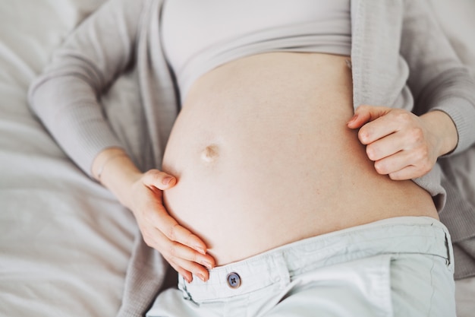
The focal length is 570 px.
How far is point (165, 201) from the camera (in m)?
0.84
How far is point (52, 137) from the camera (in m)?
1.00
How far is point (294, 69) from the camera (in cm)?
86.9
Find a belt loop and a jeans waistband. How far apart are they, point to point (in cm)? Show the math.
Belt loop: at (449, 251), depth ≈ 76.1 cm
Jeans waistband: at (322, 255), depth ≈ 73.1 cm
Difference in the image plane ≈ 17.3 cm
Depth difference = 76.1 − 73.1 = 3.0 cm
Total distance = √(difference in the image plane² + depth difference²) = √(17.3² + 3.0²) = 17.6 cm
